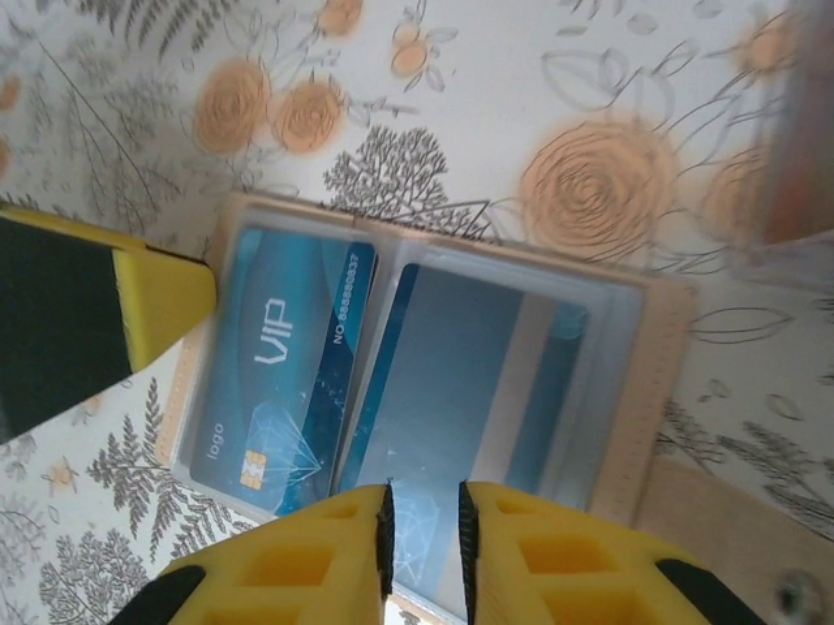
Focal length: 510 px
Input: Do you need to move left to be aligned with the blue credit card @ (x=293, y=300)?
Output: Yes
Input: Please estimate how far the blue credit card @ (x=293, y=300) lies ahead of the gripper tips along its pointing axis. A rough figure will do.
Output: 8 centimeters
